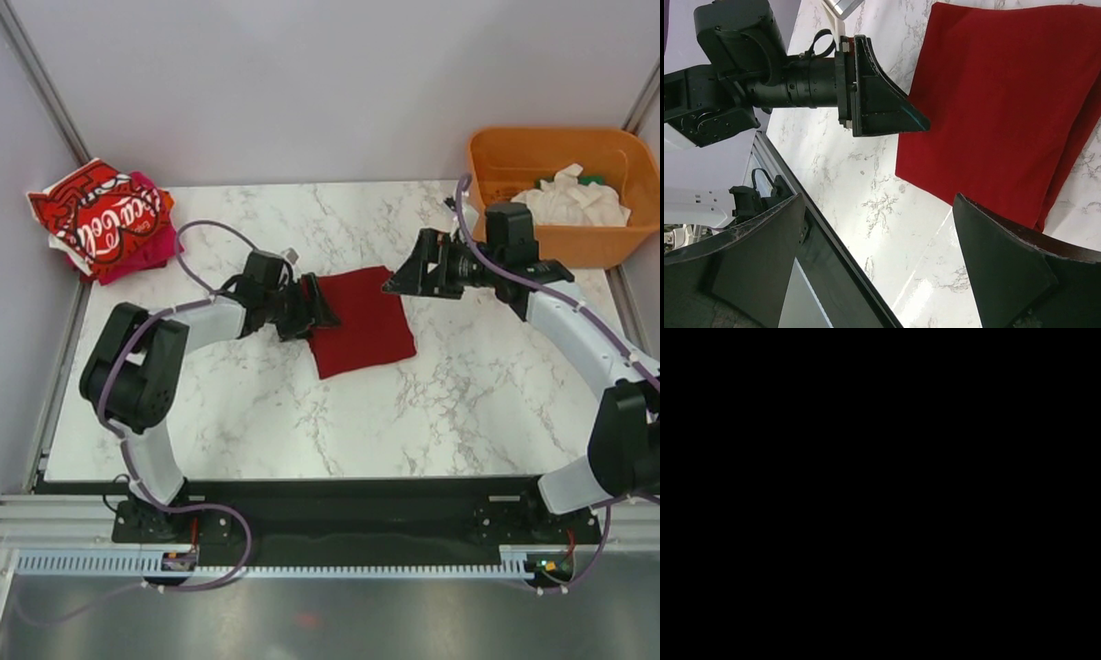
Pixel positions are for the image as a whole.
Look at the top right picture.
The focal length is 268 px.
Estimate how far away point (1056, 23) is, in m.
0.244
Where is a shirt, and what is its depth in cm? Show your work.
Location: (1005, 102)
Edges: (913, 79), (1095, 127)
Span in the image = sqrt((1095 - 913)**2 + (127 - 79)**2) = 188 px
Physical span ~ 20.2 cm
Distance = focal length * physical span / span in the image = 268 * 20.2 / 188 = 28.8 cm
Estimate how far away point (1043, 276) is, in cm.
6.7
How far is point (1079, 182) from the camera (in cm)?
24.4
